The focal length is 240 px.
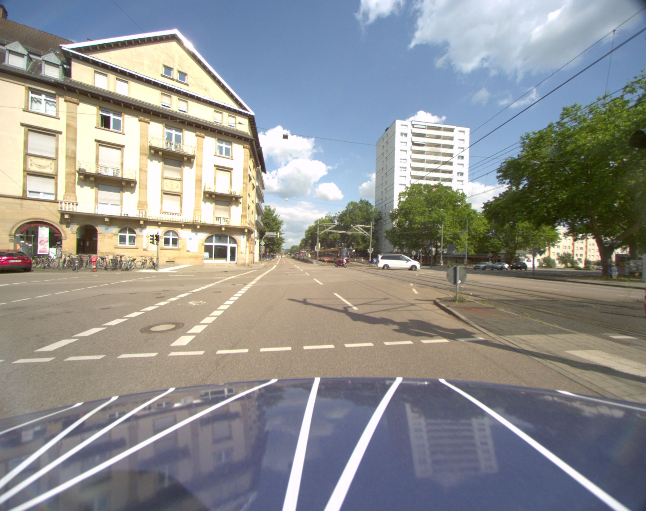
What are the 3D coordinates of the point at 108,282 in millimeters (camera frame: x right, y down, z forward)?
(-11553, 1470, 12700)

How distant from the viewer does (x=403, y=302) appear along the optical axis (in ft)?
29.2

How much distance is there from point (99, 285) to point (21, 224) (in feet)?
51.6

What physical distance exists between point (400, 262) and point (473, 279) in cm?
937

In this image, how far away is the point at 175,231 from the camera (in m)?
25.1

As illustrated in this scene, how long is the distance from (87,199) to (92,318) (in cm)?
2256

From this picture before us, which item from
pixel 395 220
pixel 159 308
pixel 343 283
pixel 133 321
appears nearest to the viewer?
pixel 133 321

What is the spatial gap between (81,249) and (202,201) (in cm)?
1205

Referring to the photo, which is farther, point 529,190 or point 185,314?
point 529,190

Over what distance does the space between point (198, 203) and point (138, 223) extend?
5.91m

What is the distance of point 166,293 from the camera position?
387 inches

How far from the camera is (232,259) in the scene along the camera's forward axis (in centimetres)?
3231

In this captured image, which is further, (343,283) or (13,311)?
(343,283)

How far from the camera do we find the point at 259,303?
8244mm

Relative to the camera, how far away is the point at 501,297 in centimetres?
1069

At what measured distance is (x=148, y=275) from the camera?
17312mm

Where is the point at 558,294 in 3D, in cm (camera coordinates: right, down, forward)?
(1173, 196, 1236)

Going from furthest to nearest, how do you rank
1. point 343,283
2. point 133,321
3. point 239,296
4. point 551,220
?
point 551,220
point 343,283
point 239,296
point 133,321

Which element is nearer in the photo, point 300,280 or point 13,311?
point 13,311

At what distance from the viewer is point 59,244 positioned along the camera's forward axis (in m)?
20.6

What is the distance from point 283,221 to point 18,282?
164 ft

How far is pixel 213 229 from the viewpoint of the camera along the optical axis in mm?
27150

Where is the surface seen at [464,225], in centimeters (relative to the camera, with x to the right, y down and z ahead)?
(3288, -702, 5750)
